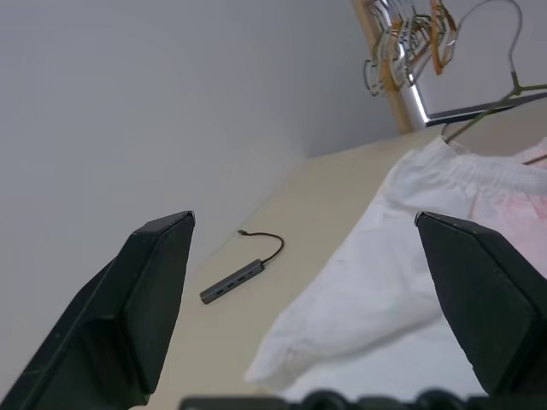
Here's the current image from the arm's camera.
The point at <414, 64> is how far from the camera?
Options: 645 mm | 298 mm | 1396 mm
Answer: 645 mm
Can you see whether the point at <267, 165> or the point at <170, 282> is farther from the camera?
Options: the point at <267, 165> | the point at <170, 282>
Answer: the point at <267, 165>
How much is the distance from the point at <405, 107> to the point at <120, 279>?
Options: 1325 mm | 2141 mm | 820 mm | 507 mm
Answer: 820 mm
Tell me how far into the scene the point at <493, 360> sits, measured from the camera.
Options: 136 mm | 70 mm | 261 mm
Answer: 70 mm
